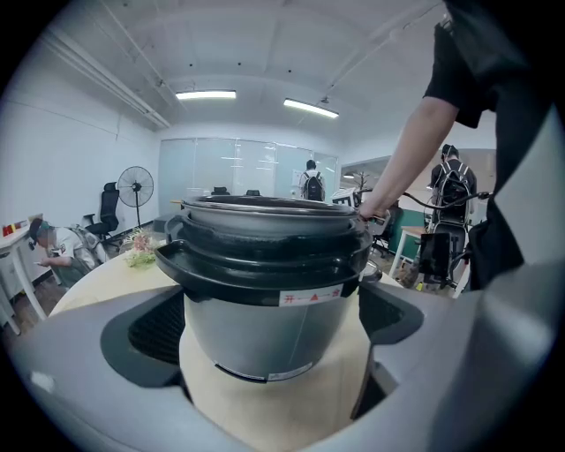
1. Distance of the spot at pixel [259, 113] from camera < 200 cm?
no
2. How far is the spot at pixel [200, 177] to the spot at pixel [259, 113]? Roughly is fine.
249 cm
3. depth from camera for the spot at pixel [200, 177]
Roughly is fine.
321 cm
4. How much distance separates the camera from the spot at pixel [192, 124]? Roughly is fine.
281 cm
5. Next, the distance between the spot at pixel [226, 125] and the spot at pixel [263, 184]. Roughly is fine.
201 cm
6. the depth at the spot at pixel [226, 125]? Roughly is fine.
307 cm
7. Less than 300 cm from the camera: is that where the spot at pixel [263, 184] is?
no
